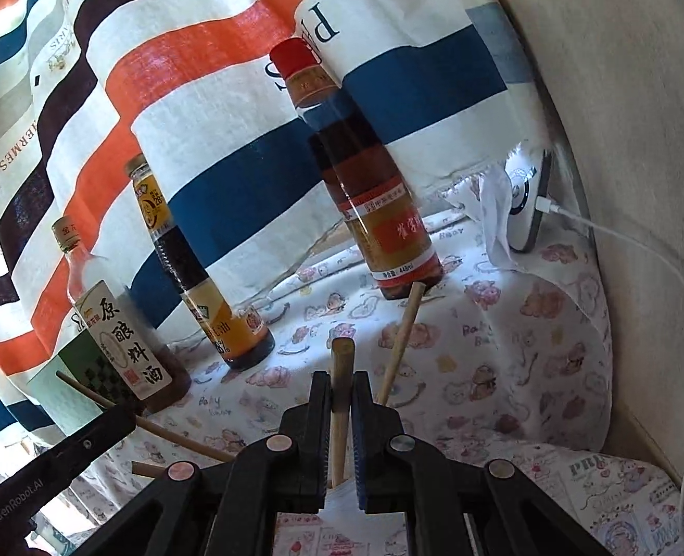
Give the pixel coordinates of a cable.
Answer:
[545,205]

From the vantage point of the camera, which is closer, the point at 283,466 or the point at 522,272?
the point at 283,466

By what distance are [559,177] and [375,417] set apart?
243 mm

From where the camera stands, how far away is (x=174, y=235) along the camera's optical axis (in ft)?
0.886

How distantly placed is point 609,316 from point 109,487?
759 millimetres

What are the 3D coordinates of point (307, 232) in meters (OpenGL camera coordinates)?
(-0.030, 0.039, -0.276)

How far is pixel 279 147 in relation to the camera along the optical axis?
25.8 centimetres

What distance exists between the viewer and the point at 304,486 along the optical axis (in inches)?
2.52

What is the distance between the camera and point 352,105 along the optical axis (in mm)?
238

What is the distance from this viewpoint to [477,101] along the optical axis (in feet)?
0.728

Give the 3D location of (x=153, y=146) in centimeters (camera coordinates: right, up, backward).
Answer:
(-15.0, 10.8, -20.8)

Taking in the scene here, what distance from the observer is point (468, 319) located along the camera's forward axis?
243 mm

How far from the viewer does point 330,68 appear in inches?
8.85

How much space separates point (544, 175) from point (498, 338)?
0.462ft

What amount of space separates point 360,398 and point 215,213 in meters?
0.192

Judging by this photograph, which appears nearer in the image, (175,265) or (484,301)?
(484,301)

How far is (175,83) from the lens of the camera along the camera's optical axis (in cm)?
20.1

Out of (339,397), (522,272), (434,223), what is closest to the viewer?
(339,397)
